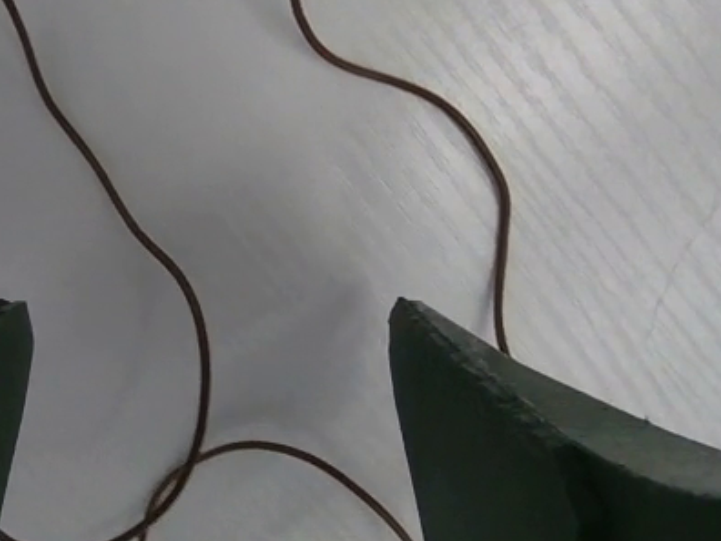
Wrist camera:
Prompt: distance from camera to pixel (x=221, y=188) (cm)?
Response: Around 17.0 centimeters

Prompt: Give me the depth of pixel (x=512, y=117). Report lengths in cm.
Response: Around 17.2 centimeters

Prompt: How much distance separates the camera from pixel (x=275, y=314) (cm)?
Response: Around 17.7 centimeters

